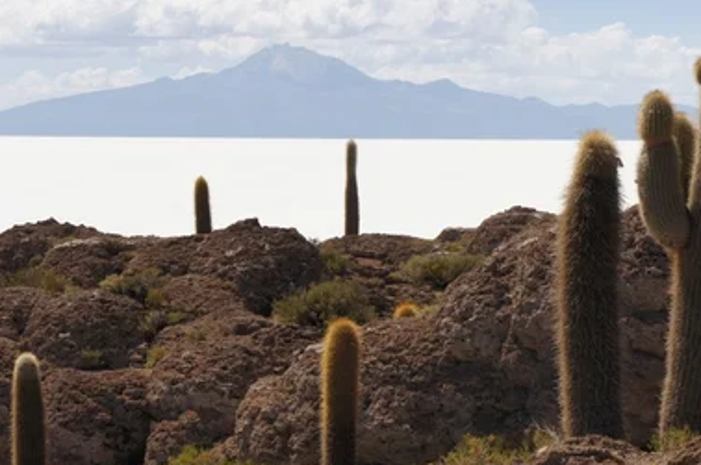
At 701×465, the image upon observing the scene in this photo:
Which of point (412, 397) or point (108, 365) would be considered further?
point (108, 365)

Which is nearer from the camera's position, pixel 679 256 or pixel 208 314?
pixel 679 256

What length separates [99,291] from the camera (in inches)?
745

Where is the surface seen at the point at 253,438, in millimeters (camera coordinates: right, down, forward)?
(-1000, 2116, 14355)

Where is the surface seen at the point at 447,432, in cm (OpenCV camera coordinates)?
(96, 198, 1387)

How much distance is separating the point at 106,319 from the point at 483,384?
5.95 metres

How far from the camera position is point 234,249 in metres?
20.7

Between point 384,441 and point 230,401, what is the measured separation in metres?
2.63

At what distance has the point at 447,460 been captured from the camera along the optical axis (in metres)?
12.1

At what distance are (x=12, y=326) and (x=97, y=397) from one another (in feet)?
8.35

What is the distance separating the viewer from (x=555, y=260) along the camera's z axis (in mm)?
12974

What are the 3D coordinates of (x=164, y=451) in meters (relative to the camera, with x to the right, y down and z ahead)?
(-2.05, 2.41, 15.36)

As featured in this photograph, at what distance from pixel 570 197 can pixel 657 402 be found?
277 centimetres

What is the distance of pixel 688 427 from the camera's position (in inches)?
447

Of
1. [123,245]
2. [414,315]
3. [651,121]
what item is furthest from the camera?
[123,245]

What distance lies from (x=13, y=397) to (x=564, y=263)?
5722mm

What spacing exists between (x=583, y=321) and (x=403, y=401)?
2907 millimetres

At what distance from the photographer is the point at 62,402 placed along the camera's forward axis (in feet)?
53.0

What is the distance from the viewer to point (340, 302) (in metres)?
19.3

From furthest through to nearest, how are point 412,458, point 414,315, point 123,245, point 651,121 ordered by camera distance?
point 123,245, point 414,315, point 412,458, point 651,121

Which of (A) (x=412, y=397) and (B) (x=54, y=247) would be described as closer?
(A) (x=412, y=397)

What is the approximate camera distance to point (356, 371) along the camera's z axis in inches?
510

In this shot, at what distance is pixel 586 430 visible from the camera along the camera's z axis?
11721mm
